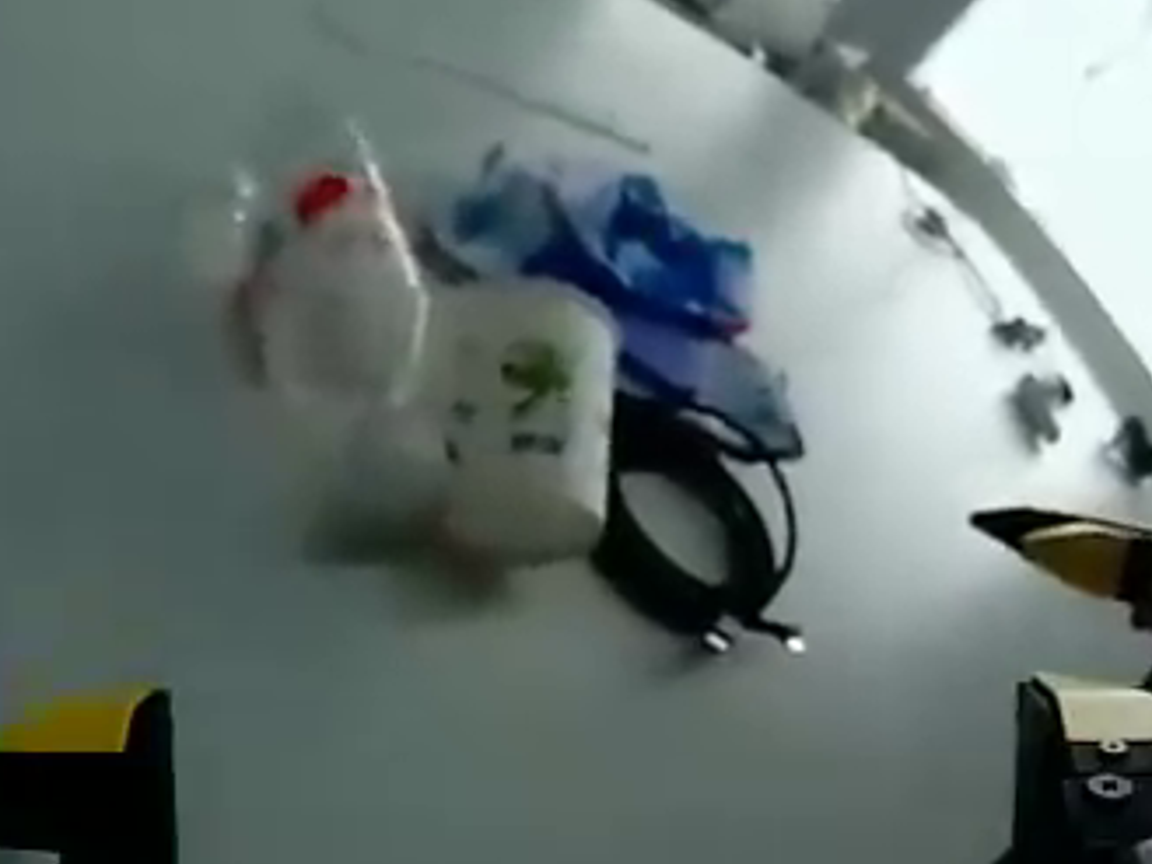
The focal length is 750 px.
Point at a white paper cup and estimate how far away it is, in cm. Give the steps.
Position in the image: (526, 344)
Edges: (528, 281), (528, 561)
Span in the image = 561 - 281 = 280 px
Real span ≈ 9.5 cm
Distance = focal length · real span / span in the image = 750 · 9.5 / 280 = 25.4 cm
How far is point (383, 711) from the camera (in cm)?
19.5
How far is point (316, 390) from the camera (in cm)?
24.1
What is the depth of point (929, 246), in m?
1.114
